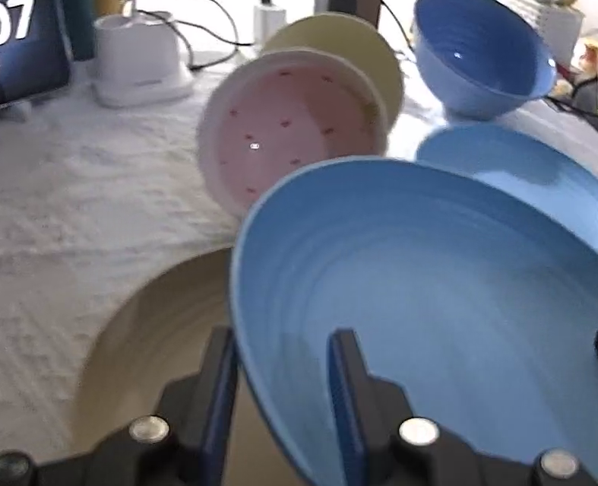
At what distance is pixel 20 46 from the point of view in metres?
0.37

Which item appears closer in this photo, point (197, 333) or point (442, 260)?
point (442, 260)

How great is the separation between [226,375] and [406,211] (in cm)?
13.0

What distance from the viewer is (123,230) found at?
29.0 centimetres

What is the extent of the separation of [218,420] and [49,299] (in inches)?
7.83

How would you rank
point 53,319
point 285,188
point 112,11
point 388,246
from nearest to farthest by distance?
point 285,188 < point 388,246 < point 53,319 < point 112,11

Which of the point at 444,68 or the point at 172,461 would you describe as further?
the point at 444,68

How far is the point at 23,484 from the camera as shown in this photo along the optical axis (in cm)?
6.2

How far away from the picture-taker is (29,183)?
314 mm

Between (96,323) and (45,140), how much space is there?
0.708ft

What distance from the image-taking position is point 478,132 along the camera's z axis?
0.38 meters

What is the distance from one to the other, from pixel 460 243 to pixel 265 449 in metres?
0.13

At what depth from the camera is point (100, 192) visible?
316 mm

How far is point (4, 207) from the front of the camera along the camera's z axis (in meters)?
0.29

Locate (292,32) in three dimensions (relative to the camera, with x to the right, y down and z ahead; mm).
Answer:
(-4, -162, 334)

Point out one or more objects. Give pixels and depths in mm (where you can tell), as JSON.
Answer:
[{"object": "yellow bowl", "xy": [345, 49]}, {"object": "dark blue bowl", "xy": [482, 57], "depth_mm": 472}, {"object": "pink bowl", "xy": [292, 125], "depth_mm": 333}, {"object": "smaller blue plate", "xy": [550, 186], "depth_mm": 364}, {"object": "large beige plate", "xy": [162, 346], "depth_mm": 220}]

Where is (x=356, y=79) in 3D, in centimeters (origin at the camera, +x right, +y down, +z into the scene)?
(3.7, -10.3, 28.2)

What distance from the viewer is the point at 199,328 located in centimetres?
23.2
